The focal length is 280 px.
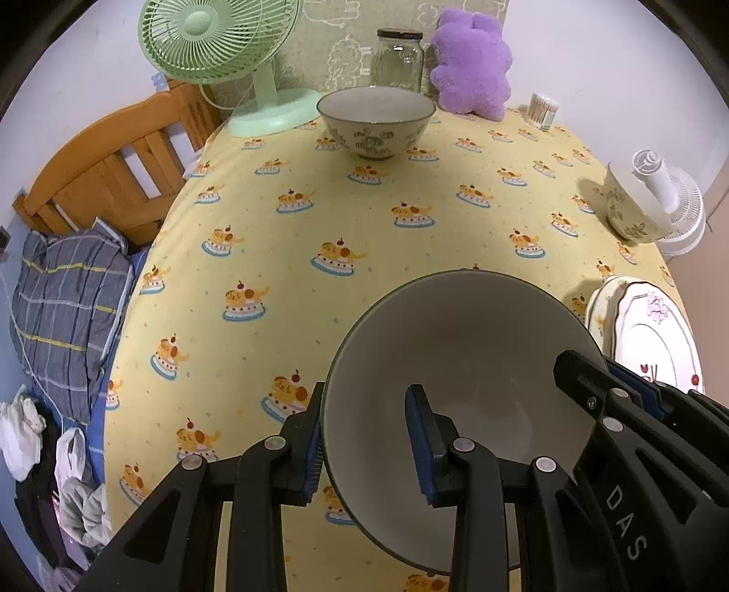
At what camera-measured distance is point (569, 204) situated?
0.266m

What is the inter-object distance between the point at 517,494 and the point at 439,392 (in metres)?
0.080

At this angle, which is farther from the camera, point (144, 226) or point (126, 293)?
point (144, 226)

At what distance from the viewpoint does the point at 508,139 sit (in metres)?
0.326

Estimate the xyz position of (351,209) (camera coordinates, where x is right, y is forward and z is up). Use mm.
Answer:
(-15, 246, 101)

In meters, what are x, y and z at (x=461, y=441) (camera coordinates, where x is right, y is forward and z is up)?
(0.028, 0.075, -0.037)

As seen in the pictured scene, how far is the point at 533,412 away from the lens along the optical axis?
0.405 ft

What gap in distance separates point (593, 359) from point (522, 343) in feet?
0.126

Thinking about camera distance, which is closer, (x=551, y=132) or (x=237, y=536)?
(x=237, y=536)

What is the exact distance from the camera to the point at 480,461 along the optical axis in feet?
0.216

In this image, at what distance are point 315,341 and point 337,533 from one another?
0.131 m

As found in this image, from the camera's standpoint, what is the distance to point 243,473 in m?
0.061

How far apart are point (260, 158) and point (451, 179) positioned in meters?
0.231

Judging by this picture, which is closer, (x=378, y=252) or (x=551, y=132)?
(x=378, y=252)

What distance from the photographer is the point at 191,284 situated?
210mm

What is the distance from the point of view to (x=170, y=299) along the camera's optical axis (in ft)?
0.669

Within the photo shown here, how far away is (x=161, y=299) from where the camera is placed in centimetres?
20.4
